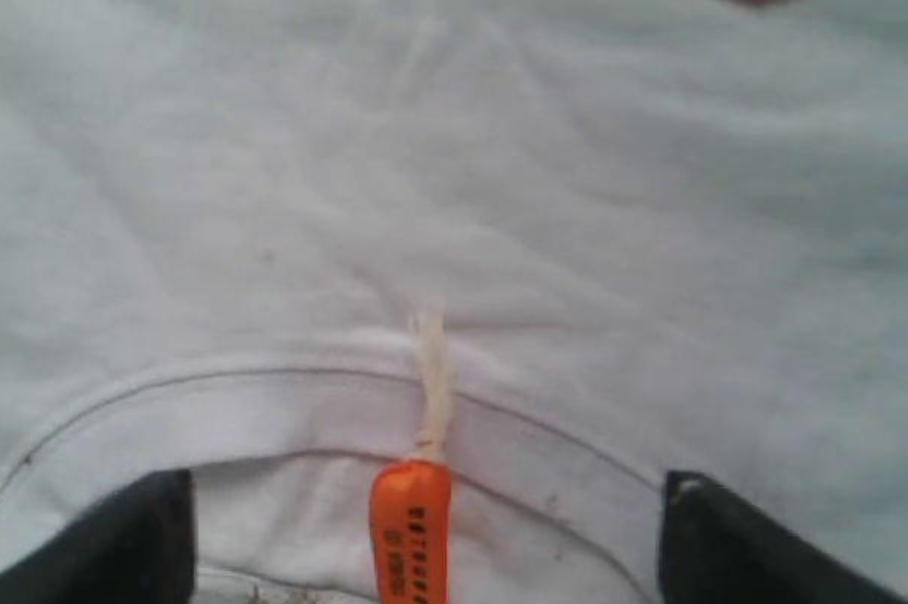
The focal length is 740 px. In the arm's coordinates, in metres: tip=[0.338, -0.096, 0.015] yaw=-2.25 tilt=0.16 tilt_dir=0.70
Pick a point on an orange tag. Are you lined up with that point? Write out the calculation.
Orange tag: at (409, 546)
Where the gripper would land: (439, 505)
Offset right in the picture ≈ -0.005 m
Offset up in the picture ≈ -0.010 m
Picture right, in the arm's axes = (cos(yaw), sin(yaw)) = (cos(-2.25), sin(-2.25)) = (-0.628, -0.778)
Picture up, in the arm's axes = (-sin(yaw), cos(yaw)) = (0.778, -0.628)
Move = offset right × picture right + offset up × picture up = -0.005 × (-0.628, -0.778) + (-0.010) × (0.778, -0.628) = (-0.005, 0.010) m
Goal = tip + move = (0.338, -0.096) + (-0.005, 0.010) = (0.333, -0.086) m
Length of the move = √((-0.005)² + 0.010²) = 0.011 m
Lined up (within 0.02 m)? 0.011 < 0.02, so yes
